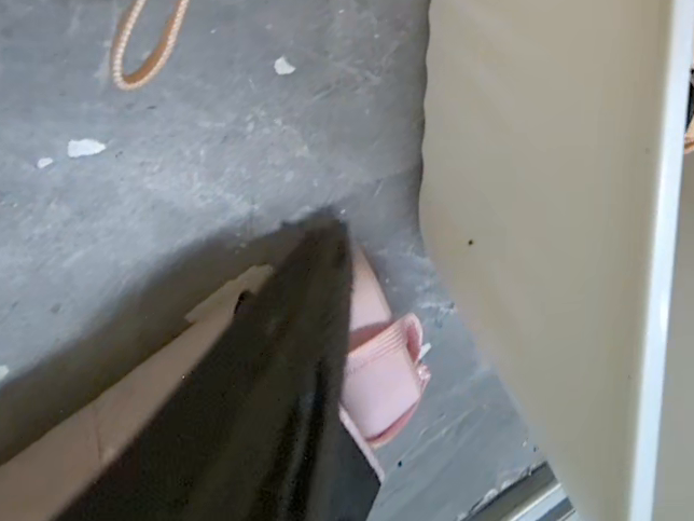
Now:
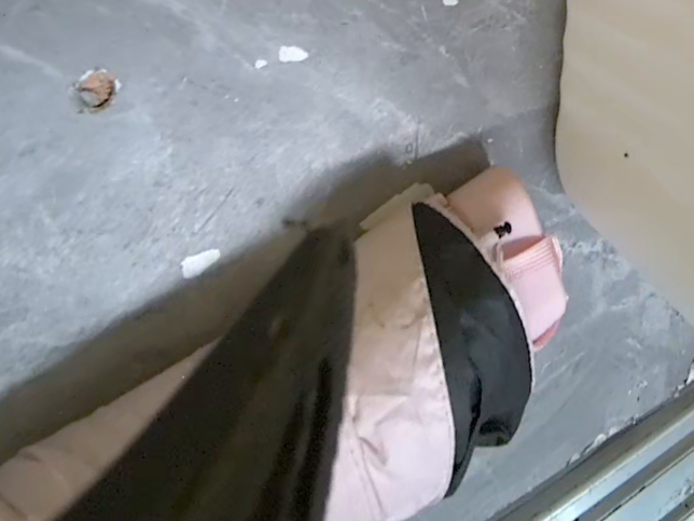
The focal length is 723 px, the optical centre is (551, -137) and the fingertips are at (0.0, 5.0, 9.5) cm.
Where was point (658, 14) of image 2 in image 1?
[495, 95]
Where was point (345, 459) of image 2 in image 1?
out of view
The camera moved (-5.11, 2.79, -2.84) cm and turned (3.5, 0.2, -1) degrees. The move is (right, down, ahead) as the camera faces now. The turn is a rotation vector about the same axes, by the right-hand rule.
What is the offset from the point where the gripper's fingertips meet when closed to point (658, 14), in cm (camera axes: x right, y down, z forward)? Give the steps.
In image 1: (495, 95)
Lens distortion: small
Without the rotation = (495, 95) rotated by (-3.5, -0.2, 1) degrees = (487, 144)
Parallax in x = 487 - 658 = -171 px
Pixels from centre = 487 - 551 = -64 px
Depth = (focal length * move right - pixels from centre * move ahead) / parallax = (723 * (-5.11) - (-64) * (-2.84)) / (-171) = (-3694.53 - 181.76) / (-171) = -3876.29 / (-171) = 22.7 cm
Right of the camera ≈ 3.4 cm
Down from the camera ≈ 4.4 cm
From the fingertips = (right, down, depth) - fingertips = (3.4, 4.4, 22.7) - (0.0, 5.0, 9.5) = (3.4, -0.6, 13.2) cm
If I closed now, would that point be between the fingertips? no
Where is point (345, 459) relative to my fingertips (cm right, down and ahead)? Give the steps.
In image 1: out of view, so can't triangulate
Depth ≈ 18.8 cm
Right of the camera ≈ -5.4 cm
Down from the camera ≈ 14.6 cm
From the fingertips = (right, down, depth) - fingertips = (-5.4, 14.6, 18.8) - (0.0, 5.0, 9.5) = (-5.4, 9.6, 9.3) cm
If I closed now, would that point be between the fingertips? no
